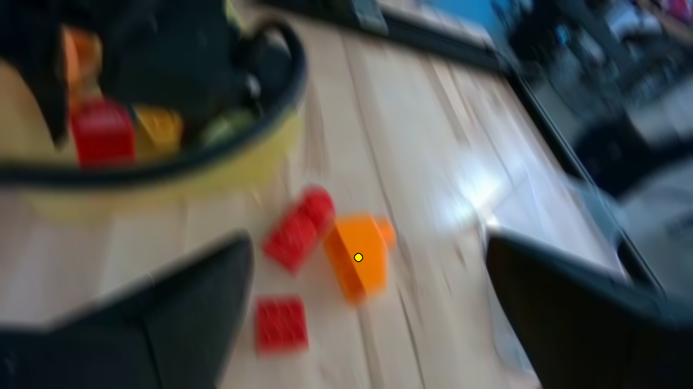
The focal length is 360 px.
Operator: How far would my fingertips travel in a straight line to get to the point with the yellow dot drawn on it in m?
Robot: 0.168 m
